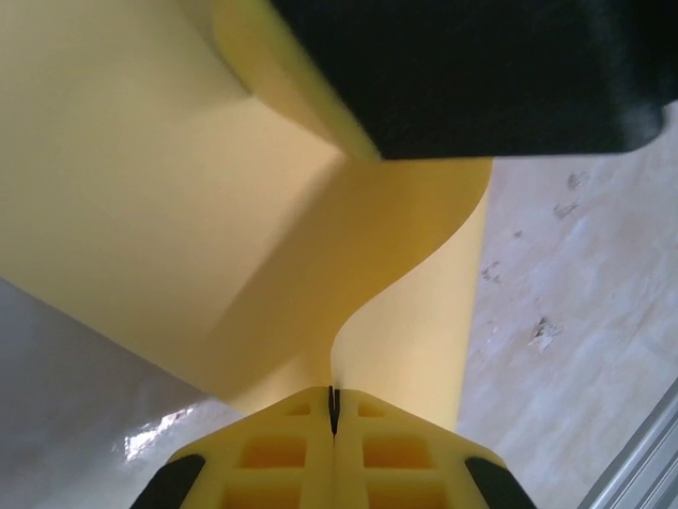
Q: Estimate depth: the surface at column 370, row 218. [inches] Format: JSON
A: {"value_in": 4.3}
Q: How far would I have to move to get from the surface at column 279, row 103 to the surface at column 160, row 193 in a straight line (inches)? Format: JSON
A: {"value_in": 1.3}
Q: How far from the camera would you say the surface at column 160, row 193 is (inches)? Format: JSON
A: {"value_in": 3.4}
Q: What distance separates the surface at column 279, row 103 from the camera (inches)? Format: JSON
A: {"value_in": 2.9}
